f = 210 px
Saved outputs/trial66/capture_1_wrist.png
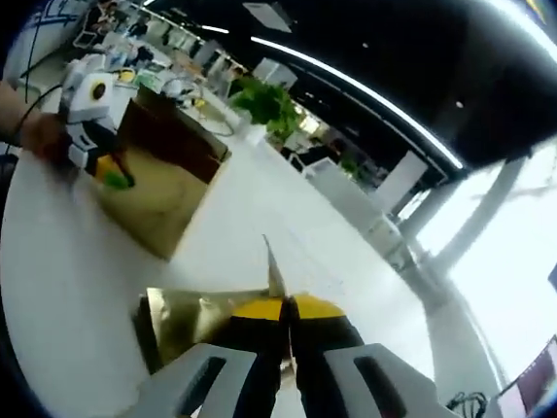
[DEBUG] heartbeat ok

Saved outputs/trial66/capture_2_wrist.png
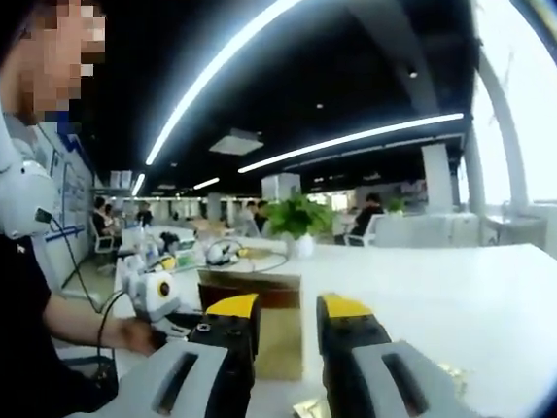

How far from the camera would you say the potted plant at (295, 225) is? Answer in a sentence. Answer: As far as I can tell, the potted plant at (295, 225) is 96.0 cm from the camera.
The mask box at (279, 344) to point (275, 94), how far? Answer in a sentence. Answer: Between the mask box at (279, 344) and point (275, 94), the distance is 322.7 cm.
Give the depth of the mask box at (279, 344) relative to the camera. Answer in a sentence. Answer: Seen from the camera, the mask box at (279, 344) lies at a depth of 21.2 cm.
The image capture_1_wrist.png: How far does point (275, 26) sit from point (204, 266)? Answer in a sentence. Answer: Going straight from point (204, 266) to point (275, 26) covers 437.8 cm.
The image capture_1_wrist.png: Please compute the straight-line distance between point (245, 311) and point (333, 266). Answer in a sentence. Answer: The 3D distance between point (245, 311) and point (333, 266) comes to 48.3 cm.
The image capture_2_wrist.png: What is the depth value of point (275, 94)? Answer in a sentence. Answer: From where the picture was taken, point (275, 94) is about 281.3 cm away.
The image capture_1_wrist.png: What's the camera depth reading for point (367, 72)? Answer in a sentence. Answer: The distance from the camera to point (367, 72) is 292.5 cm.
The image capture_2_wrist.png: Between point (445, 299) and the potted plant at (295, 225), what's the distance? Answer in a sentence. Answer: The direct distance between point (445, 299) and the potted plant at (295, 225) works out to 71.3 cm.
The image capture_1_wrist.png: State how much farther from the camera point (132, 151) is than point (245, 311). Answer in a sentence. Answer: From the viewpoint, point (132, 151) is farther than point (245, 311) by approximately 7.4 cm.
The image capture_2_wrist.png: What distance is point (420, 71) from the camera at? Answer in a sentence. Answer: Along the camera's viewing axis, point (420, 71) is 192.3 cm out.
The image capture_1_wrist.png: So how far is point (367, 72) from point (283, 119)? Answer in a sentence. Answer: Point (283, 119) lies at a distance from point (367, 72) of about 337.1 cm.
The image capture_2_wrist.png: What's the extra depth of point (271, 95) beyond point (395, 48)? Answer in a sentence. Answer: The depth of point (271, 95) exceeds that of point (395, 48) by 117.7 cm.
